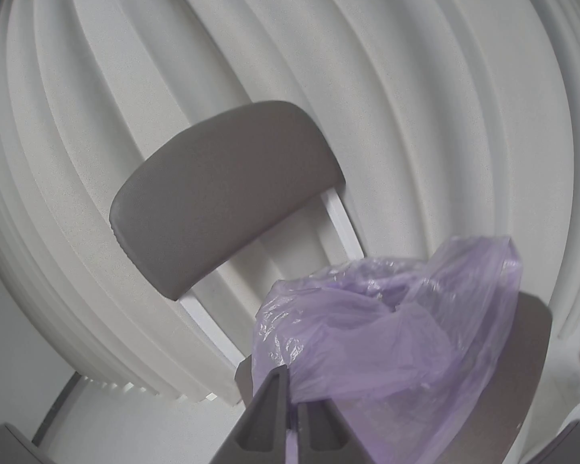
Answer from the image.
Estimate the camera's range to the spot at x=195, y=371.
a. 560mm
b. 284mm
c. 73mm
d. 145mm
a

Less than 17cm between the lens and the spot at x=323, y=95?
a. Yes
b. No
b

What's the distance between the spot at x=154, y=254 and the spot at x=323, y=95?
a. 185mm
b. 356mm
b

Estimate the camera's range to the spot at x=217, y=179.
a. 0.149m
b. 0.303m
b

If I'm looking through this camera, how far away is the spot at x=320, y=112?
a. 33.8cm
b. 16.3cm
a

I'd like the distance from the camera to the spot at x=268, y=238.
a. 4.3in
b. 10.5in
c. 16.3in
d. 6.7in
c

